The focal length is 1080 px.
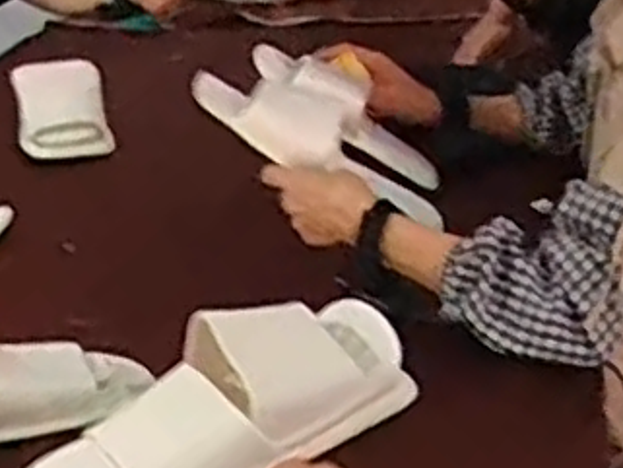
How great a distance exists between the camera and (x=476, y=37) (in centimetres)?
154.9

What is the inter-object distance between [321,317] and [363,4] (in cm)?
137.0

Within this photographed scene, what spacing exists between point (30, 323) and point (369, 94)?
0.417 meters

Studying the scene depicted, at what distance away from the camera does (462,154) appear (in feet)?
4.119

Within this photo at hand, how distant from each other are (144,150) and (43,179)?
0.127 m

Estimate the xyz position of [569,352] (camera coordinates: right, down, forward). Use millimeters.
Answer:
(202, 93, 833)

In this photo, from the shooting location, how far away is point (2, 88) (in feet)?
5.180

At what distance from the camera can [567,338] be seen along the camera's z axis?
2.729 feet

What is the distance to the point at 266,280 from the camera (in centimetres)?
101.7

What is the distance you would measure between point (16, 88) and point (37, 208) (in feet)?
0.888

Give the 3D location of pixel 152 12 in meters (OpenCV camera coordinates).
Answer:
(-0.276, -0.400, 2.090)

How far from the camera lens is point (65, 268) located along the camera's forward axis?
1.167 meters

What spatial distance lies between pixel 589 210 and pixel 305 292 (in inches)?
10.81

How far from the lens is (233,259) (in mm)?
1054

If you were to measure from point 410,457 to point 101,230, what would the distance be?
525mm

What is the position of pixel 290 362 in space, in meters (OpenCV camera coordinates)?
(-0.013, 0.092, 0.797)

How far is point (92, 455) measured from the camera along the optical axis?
762mm

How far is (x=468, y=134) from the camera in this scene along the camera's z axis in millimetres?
1256
